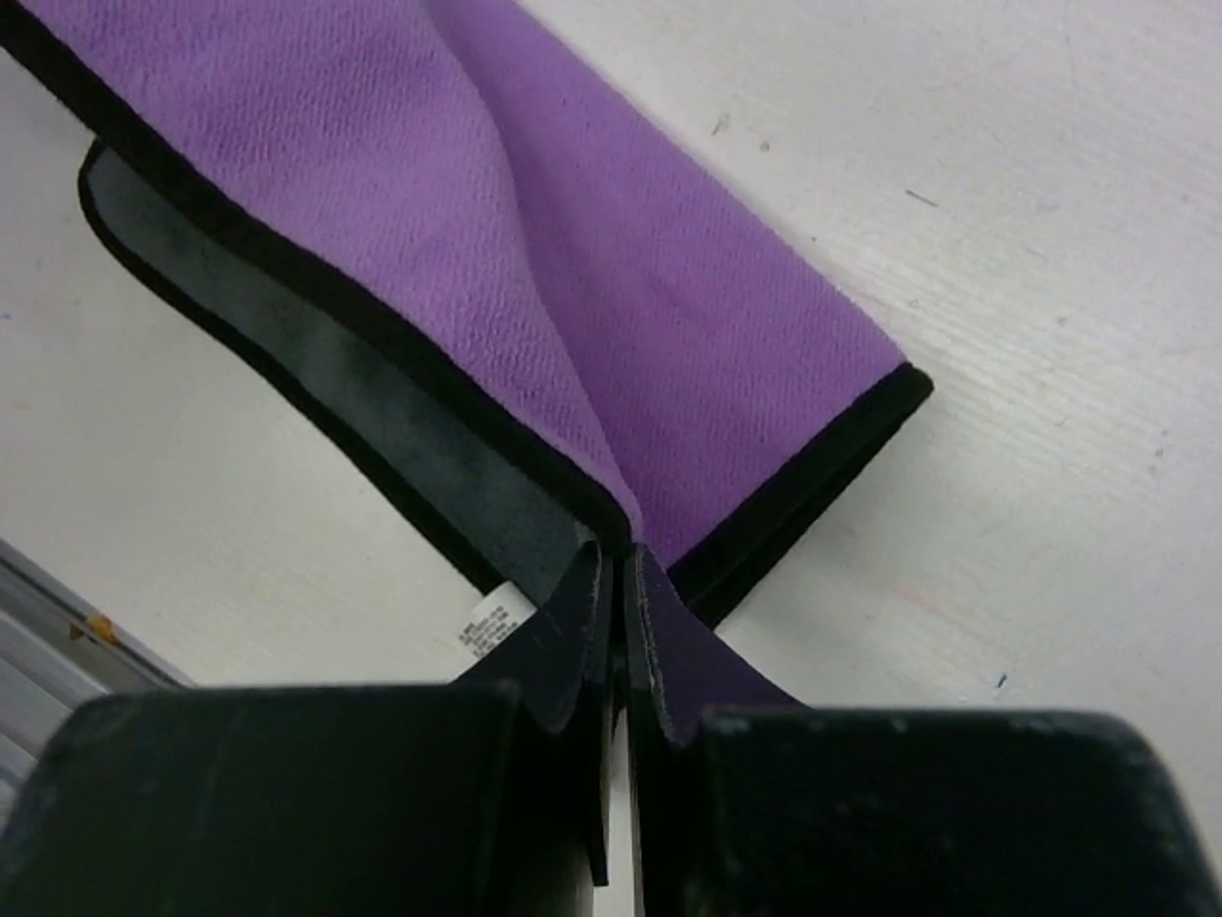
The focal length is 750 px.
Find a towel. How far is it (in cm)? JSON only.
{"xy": [541, 325], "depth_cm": 17.5}
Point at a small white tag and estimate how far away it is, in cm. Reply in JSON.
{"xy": [503, 610], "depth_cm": 24.7}
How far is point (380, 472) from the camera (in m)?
0.26
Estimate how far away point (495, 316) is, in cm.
17.0
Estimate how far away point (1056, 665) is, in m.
0.21
